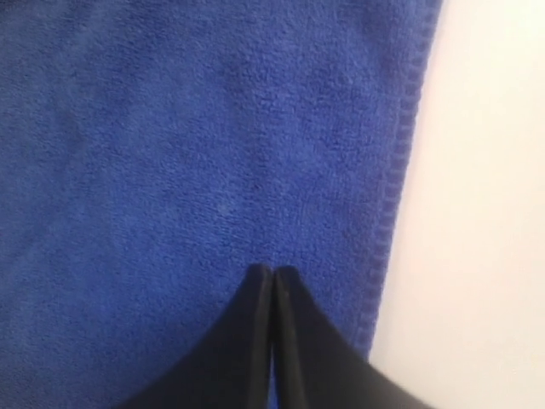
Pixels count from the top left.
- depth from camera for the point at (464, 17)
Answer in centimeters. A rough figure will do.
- Approx. 14 centimeters.
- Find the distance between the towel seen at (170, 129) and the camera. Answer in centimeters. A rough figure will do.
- Approx. 14 centimeters.
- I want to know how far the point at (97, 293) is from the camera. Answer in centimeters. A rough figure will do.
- Approx. 14 centimeters.
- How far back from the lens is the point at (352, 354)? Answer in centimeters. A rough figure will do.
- Approx. 8 centimeters.
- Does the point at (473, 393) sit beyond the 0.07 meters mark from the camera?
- Yes.
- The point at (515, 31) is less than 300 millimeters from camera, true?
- Yes.
